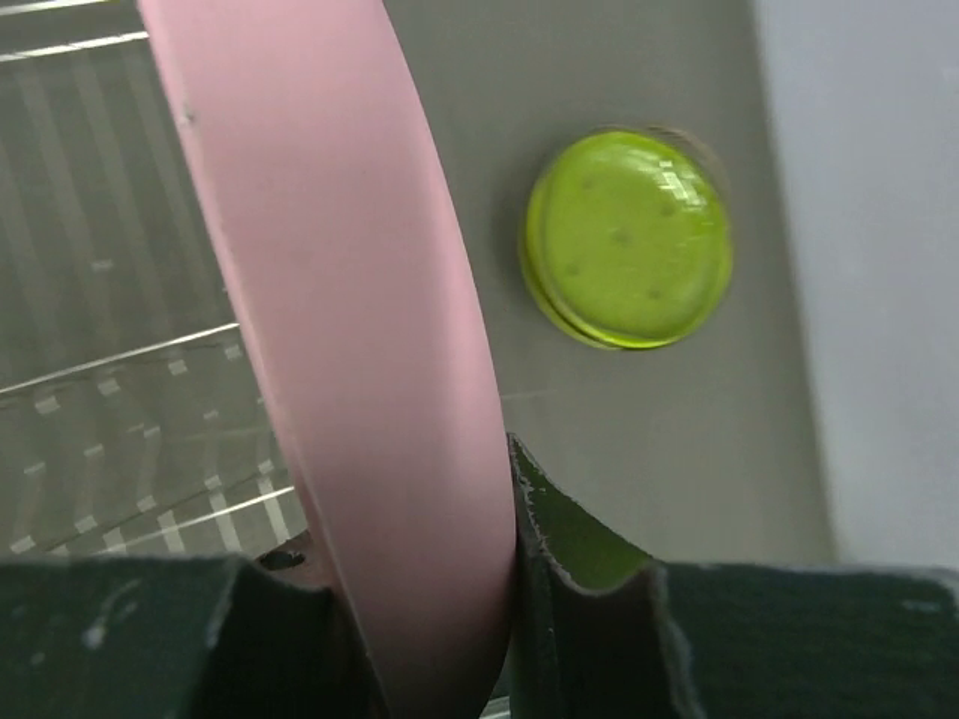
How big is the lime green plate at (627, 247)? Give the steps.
Physical span ≈ 15.5 cm
Opposite edges: (611, 346), (647, 135)
Span in pixels = √((647 − 611)² + (346 − 135)²) = 214 px
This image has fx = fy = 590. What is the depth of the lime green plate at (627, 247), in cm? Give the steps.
Distance from the camera = focal length × physical span / span in pixels = 590 × 15.5 / 214 = 42.7 cm
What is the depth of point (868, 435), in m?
0.482
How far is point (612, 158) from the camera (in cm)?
41.0
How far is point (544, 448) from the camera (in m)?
0.431
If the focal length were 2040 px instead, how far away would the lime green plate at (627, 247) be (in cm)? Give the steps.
Distance from the camera = focal length × physical span / span in pixels = 2040 × 15.5 / 214 = 147.8 cm
